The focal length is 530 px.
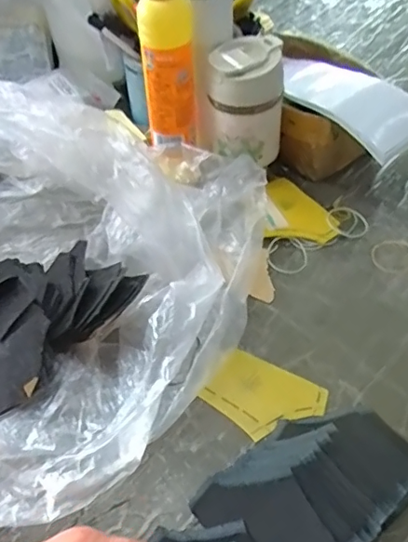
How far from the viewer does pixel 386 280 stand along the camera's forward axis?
554 millimetres

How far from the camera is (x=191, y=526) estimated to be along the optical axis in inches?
15.51

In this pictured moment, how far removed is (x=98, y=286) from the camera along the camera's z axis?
0.501m

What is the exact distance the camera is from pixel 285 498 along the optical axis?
0.388 metres

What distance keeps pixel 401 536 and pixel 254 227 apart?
11.27 inches

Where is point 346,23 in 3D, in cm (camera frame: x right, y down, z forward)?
(24.1, -41.7, 93.7)

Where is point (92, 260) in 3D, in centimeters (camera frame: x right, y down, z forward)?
(-12.0, -1.1, 57.7)

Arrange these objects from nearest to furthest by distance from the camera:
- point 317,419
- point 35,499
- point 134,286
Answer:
point 35,499
point 317,419
point 134,286

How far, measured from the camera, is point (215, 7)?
0.584 m

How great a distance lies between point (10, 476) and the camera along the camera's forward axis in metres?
0.408

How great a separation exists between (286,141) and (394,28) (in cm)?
41.2

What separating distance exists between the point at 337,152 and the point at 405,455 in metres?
0.375

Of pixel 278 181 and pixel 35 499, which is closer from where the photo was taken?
pixel 35 499

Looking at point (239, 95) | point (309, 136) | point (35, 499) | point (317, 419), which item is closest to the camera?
point (35, 499)

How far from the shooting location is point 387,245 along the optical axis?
23.17 inches

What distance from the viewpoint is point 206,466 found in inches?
16.77

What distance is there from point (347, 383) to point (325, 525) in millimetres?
137

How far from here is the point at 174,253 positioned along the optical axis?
0.519 metres

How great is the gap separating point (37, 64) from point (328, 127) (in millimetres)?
455

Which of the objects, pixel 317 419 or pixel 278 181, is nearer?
pixel 317 419

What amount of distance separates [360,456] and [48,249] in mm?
394

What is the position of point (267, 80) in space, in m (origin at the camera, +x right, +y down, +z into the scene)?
(0.066, -0.196, 0.569)

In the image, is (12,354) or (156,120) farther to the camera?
(156,120)
